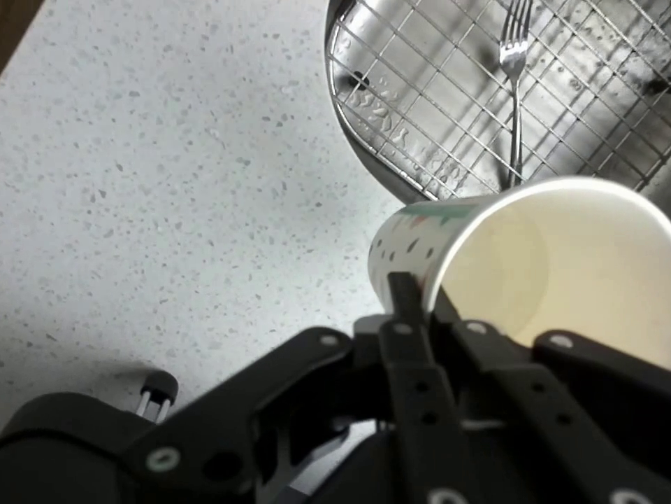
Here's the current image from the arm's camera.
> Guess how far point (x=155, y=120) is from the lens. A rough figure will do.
About 26 centimetres.
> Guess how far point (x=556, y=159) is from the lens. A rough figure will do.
About 55 centimetres.
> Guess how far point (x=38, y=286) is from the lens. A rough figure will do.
About 28 centimetres.
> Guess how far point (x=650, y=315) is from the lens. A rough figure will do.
About 18 centimetres.
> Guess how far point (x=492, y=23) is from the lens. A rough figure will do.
About 50 centimetres.
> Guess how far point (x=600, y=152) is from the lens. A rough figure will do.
About 55 centimetres.
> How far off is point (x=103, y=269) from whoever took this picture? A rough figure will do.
Roughly 28 centimetres.
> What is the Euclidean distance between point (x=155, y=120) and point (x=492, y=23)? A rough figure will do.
~37 centimetres
